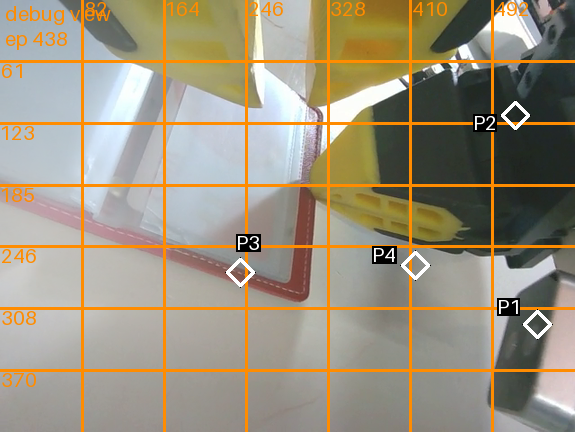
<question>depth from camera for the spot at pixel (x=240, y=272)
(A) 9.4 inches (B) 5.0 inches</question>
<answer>B</answer>
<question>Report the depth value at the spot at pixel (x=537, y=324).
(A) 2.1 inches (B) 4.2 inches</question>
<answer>B</answer>
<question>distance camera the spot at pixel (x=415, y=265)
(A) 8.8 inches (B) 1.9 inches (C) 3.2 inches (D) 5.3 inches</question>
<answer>A</answer>
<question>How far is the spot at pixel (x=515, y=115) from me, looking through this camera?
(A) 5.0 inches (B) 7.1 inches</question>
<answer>A</answer>
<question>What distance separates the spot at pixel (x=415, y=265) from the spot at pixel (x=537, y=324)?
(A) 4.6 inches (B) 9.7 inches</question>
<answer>A</answer>
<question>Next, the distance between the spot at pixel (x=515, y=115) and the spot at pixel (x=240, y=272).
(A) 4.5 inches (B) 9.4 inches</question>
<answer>A</answer>
